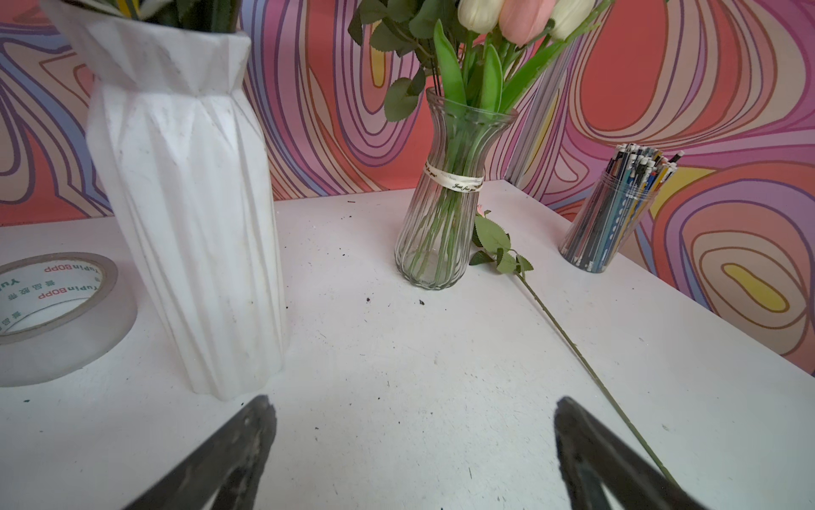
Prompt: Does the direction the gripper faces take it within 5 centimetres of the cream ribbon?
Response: nope

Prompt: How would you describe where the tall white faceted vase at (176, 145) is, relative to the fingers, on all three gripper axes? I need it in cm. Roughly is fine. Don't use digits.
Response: left ten centimetres, up seven centimetres and forward seven centimetres

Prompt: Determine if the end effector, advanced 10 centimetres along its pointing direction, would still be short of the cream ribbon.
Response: yep

